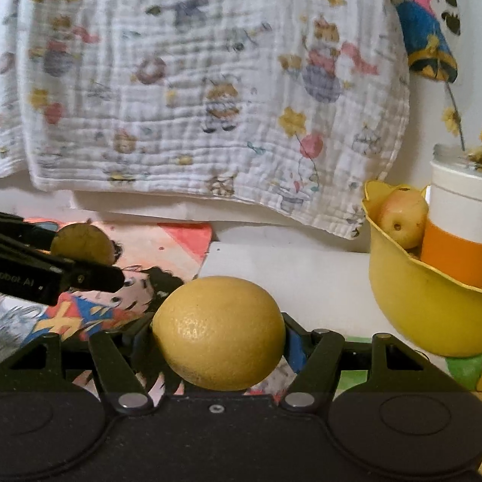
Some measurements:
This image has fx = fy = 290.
**Question:** How broad is the yellow lemon at (218, 332)?
**Answer:** approximately 2.0 in

**Question:** closest to cam between the yellow lemon at (218, 332) and the yellow bowl?
**Answer:** the yellow lemon

